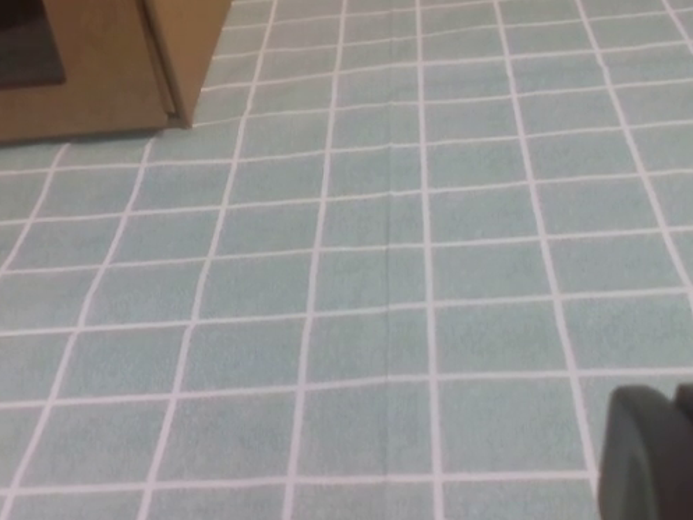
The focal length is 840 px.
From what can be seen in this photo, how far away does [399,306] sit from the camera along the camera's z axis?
33.5cm

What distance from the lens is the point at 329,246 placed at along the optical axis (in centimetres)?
37.0

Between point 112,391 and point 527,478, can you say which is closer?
point 527,478

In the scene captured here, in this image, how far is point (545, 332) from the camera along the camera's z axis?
31.5 centimetres

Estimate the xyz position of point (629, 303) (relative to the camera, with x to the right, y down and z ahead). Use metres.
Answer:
(0.108, 0.017, 0.322)

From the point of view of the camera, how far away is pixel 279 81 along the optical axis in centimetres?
49.8

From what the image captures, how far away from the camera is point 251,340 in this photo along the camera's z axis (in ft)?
1.08

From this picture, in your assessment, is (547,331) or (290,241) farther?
(290,241)

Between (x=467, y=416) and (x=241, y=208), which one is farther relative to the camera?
(x=241, y=208)

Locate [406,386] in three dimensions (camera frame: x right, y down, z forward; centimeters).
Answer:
(2.2, 4.6, 30.0)

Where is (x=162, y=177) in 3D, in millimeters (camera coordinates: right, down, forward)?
(-93, -42, 430)

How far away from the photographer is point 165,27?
1.434 ft

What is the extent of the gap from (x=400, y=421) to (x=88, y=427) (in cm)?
11.3

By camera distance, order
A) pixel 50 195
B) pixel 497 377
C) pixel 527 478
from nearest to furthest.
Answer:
pixel 527 478, pixel 497 377, pixel 50 195

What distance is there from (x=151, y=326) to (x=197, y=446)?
70 mm

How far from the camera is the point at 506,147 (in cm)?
41.6

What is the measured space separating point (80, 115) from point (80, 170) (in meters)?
0.03

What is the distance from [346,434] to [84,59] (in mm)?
258

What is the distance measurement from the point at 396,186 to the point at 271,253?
72mm

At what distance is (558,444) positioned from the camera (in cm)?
27.4

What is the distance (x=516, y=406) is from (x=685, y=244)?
4.41 inches

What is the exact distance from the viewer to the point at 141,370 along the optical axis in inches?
12.71

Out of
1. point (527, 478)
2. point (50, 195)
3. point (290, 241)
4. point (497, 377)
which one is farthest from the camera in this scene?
point (50, 195)
